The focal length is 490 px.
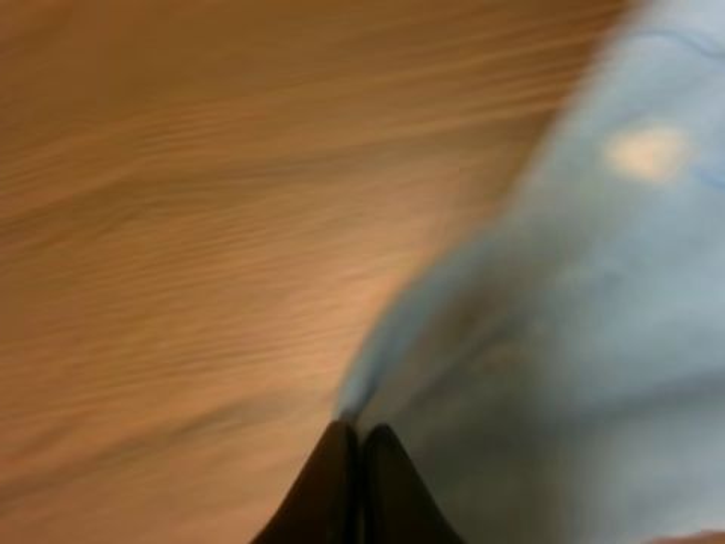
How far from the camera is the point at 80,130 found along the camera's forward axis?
221mm

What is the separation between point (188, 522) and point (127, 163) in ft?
0.512

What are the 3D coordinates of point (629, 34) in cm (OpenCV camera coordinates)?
(10.6, -9.5, 19.4)

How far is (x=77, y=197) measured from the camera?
21.9 cm

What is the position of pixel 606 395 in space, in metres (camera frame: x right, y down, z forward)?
(0.091, 0.046, 0.184)

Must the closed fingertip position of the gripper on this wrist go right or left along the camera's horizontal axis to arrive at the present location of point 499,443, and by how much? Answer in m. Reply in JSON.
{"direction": "right", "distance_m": 0.053}

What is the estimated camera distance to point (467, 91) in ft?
0.659

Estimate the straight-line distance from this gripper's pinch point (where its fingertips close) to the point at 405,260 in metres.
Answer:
0.112

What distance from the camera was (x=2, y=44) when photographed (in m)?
0.230

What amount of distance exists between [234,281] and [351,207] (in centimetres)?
5.8

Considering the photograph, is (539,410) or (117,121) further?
(117,121)

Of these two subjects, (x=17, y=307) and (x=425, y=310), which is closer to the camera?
(x=425, y=310)

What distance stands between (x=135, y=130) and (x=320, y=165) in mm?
87

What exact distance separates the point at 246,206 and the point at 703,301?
0.182 metres

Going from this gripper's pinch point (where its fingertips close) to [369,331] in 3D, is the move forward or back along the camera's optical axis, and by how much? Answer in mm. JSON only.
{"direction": "forward", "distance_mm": 103}

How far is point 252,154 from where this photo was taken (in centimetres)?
21.0

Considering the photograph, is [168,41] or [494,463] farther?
[168,41]

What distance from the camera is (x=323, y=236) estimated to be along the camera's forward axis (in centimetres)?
20.3

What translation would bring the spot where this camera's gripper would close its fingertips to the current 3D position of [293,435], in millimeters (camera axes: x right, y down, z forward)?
(-27, 32, 104)

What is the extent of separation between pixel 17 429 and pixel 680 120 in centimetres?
30.5

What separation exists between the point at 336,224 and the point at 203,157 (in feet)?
0.218

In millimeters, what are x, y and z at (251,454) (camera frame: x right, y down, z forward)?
(-46, 75, 200)

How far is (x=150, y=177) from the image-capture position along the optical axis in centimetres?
21.5

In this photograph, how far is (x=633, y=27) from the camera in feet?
0.638

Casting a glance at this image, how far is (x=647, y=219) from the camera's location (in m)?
0.187
